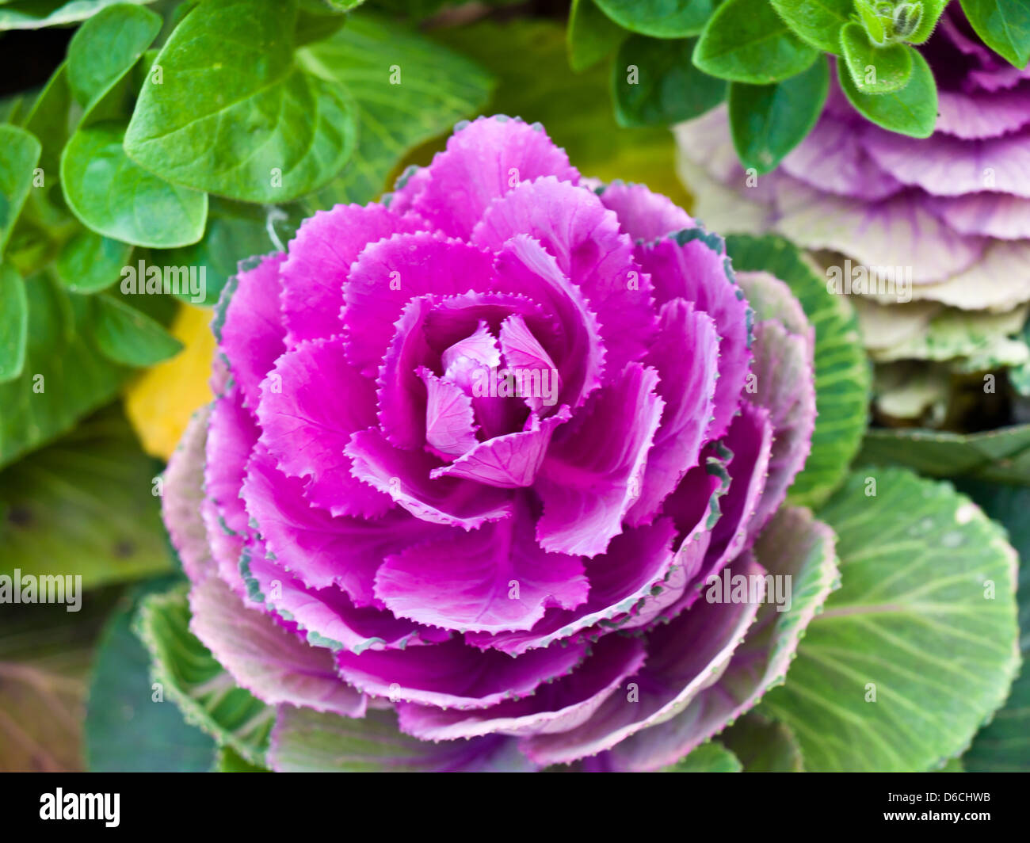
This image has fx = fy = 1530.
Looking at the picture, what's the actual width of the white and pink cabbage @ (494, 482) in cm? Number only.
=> 17.4
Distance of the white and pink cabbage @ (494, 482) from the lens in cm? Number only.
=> 41.7
